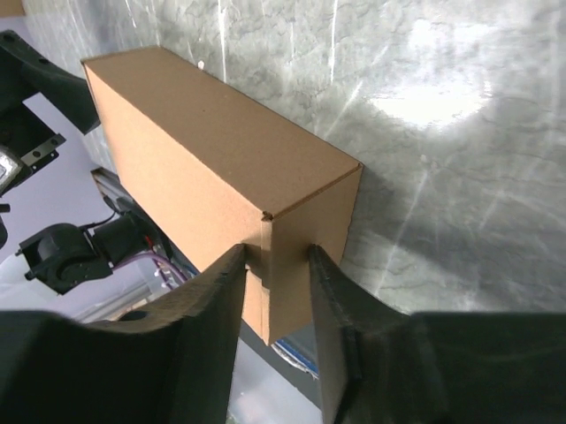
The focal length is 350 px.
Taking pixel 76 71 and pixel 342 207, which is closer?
pixel 342 207

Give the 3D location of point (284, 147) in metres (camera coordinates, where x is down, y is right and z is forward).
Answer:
(-0.027, -0.002, 0.150)

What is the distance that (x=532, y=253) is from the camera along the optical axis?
107 mm

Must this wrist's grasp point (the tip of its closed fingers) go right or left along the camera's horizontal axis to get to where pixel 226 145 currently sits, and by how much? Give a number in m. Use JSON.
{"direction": "left", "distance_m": 0.022}

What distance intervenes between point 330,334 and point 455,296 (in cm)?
8.4

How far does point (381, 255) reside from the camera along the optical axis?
16.0 centimetres

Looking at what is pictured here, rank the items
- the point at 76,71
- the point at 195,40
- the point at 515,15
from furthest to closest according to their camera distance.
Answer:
the point at 76,71, the point at 195,40, the point at 515,15

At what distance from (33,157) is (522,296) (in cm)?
36.2

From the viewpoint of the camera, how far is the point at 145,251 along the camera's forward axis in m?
0.527

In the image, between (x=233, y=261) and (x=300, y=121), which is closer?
(x=233, y=261)

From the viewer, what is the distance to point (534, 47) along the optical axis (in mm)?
84

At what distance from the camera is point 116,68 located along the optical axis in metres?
0.206

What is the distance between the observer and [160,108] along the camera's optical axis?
0.172 m

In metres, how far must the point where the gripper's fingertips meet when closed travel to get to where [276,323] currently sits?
0.038

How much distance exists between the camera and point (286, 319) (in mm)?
169

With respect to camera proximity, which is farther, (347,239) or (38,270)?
(38,270)

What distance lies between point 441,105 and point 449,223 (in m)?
0.042

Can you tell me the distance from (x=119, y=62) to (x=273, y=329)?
184 millimetres

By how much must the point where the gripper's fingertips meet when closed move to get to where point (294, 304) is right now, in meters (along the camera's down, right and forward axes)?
(0.027, 0.007, 0.017)

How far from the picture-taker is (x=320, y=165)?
0.462 ft

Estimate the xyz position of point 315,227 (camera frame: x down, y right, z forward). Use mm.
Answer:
(7, 10, 141)

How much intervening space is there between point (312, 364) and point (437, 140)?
0.702ft

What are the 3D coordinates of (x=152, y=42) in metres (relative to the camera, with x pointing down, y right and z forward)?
(-0.118, -0.097, 0.244)

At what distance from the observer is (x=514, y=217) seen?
0.106 metres

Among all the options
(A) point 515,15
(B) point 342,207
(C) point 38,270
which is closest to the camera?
(A) point 515,15

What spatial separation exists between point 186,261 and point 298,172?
347mm

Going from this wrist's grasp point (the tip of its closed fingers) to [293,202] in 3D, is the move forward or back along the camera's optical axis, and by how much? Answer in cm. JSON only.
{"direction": "back", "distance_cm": 2.5}
